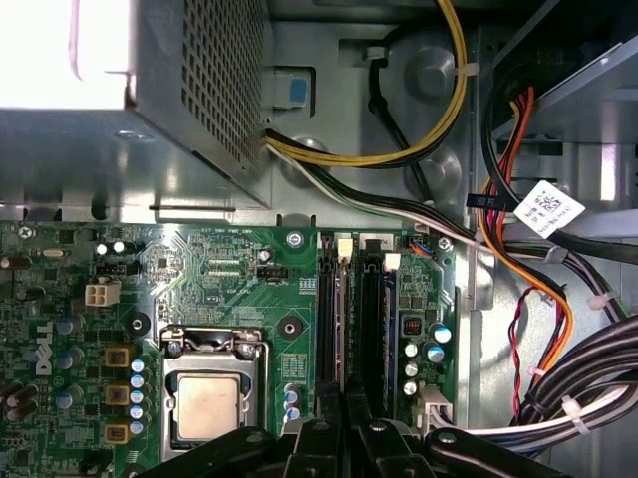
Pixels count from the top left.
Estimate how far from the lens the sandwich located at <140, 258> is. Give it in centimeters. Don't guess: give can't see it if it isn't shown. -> can't see it
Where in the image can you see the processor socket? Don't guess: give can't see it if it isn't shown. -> <207, 398>
